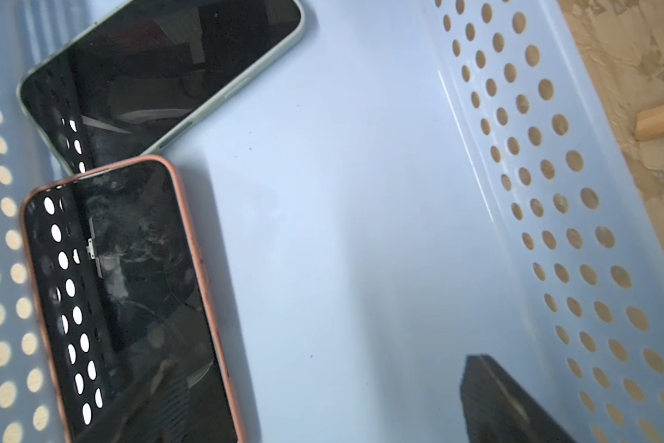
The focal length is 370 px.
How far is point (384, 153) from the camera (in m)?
0.215
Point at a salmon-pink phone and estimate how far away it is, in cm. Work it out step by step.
Pixel: (107, 226)
Edges: (51, 356), (213, 316)
Size in the image = sqrt((213 - 51)^2 + (356 - 316)^2) = 167 px
Actual size ≈ 7.7 cm
Depth = focal length * actual size / size in the image = 370 * 7.7 / 167 = 17.1 cm
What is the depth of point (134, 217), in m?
0.187
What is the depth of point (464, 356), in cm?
19.7
